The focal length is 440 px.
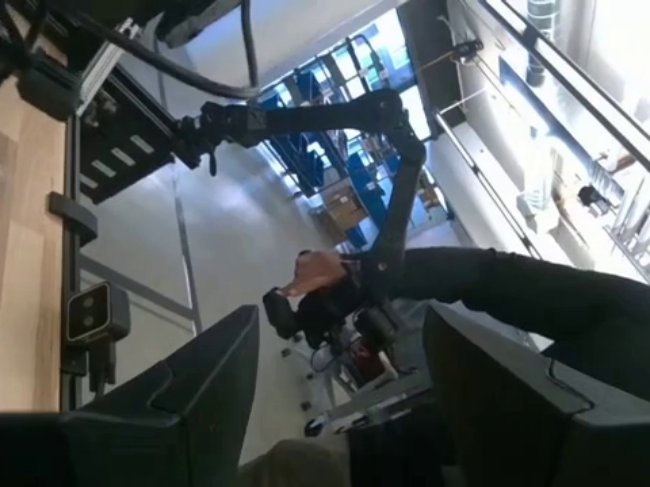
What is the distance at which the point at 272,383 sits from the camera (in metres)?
2.656

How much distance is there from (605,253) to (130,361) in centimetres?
381.4

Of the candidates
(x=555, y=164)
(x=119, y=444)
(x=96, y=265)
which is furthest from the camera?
(x=555, y=164)

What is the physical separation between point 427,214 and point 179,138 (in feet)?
13.760

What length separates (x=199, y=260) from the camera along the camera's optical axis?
2596mm

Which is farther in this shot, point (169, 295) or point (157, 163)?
point (169, 295)

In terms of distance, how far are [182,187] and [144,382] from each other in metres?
3.000

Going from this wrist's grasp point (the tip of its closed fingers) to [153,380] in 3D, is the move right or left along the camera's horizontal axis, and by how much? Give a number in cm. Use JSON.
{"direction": "left", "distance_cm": 3.2}

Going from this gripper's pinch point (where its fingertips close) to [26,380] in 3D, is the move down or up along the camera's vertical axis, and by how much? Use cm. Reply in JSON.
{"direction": "down", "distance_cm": 8.3}

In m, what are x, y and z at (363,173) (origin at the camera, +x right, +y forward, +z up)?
(0.420, 4.864, 0.767)

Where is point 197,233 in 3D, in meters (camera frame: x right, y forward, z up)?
(-0.813, 2.759, 0.065)

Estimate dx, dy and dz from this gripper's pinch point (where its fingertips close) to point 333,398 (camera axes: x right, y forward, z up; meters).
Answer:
(0.053, 2.913, -1.051)

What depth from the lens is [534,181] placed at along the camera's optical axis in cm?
428.4

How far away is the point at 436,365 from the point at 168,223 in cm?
254.3

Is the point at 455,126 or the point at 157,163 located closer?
the point at 157,163

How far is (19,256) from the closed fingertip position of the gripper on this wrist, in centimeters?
36.8

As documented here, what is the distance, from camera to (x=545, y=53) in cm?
259.7

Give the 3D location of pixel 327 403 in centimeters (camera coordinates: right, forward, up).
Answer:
(1.2, 297.2, -109.1)

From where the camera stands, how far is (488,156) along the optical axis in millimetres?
4657

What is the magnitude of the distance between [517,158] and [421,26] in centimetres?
170.2

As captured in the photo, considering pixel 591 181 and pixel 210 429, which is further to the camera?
pixel 591 181

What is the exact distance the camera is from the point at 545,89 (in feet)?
11.807

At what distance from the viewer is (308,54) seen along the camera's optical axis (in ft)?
14.822

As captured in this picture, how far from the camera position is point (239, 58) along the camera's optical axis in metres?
4.305

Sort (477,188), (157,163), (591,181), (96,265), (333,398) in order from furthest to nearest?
(477,188) > (591,181) > (333,398) > (96,265) > (157,163)

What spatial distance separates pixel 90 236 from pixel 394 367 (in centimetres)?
260.4

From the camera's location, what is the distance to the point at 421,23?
4.607 meters
